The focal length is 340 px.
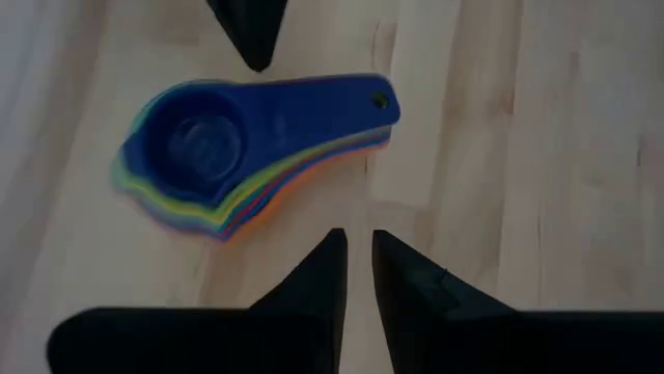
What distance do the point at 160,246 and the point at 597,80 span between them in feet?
1.09

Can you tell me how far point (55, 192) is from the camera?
0.22m

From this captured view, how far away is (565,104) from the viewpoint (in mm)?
244

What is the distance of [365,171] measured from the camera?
229 millimetres

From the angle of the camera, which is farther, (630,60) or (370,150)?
(630,60)

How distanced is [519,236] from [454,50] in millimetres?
141

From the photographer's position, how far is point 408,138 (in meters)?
0.23

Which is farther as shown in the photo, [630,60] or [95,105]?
[630,60]

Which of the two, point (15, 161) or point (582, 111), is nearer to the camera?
point (15, 161)

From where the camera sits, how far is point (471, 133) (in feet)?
0.78

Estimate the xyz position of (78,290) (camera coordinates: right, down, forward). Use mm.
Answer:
(-161, 63, 209)

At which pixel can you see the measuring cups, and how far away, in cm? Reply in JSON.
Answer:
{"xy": [239, 140], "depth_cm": 15.1}

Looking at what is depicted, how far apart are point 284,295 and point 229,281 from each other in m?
0.17

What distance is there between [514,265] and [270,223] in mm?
165

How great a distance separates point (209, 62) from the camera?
0.781 feet

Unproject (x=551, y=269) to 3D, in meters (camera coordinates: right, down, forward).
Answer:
(0.146, 0.053, 0.224)

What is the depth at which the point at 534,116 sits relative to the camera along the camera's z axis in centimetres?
24.1

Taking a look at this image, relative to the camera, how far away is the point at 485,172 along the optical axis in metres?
0.23
